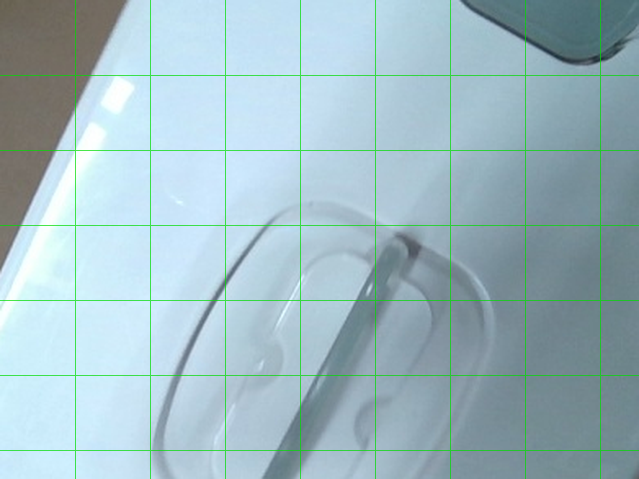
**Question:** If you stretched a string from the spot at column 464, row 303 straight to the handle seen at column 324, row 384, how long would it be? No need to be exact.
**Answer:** 0.06 meters

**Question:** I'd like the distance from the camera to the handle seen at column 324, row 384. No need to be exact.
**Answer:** 0.23 meters

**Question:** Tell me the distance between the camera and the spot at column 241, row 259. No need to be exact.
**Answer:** 0.23 meters

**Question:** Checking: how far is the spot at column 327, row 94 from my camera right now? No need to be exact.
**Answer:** 0.22 meters

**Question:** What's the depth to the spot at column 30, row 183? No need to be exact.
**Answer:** 0.36 meters

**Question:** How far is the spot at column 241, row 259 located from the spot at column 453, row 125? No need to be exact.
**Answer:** 0.09 meters

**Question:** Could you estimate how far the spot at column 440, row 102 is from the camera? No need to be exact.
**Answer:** 0.23 meters

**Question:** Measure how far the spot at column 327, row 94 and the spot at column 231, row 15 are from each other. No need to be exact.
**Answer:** 0.04 meters

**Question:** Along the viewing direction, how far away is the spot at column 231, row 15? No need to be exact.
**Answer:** 0.22 meters

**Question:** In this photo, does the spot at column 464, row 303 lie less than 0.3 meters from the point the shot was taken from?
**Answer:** yes

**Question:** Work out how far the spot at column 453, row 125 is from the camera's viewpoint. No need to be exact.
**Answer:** 0.23 meters

